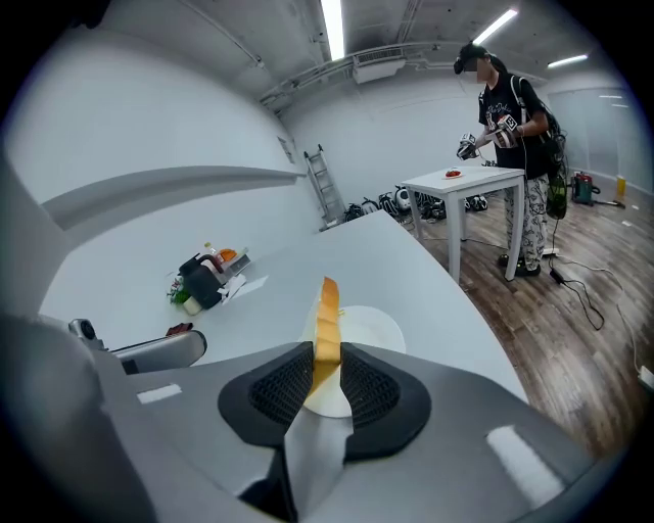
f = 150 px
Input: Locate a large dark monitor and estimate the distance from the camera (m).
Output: Large dark monitor not visible
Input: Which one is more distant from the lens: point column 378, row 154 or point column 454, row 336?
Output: point column 378, row 154
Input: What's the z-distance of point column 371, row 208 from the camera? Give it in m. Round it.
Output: 2.6
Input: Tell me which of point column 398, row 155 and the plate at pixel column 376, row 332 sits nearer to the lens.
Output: plate at pixel column 376, row 332
